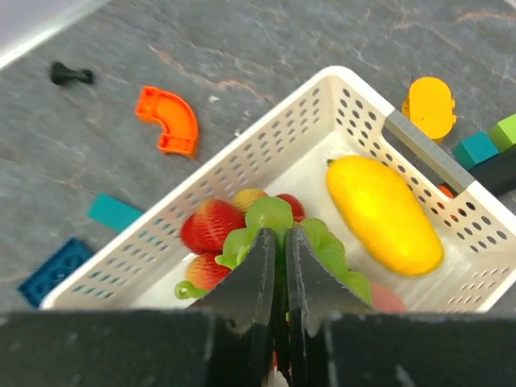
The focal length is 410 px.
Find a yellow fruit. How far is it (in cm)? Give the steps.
Location: (375, 202)
Edges: (347, 157), (421, 274)
Apparent span = √((421 − 347)² + (274 − 157)²) = 138 px
Physical span ≈ 11.2 cm
Distance from the camera = focal length × physical span ÷ apparent span = 410 × 11.2 ÷ 138 = 33.3 cm
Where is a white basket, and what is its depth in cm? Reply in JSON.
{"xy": [323, 126], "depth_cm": 38.5}
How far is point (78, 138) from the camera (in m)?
0.41
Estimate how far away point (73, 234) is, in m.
0.38
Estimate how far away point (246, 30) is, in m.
0.44
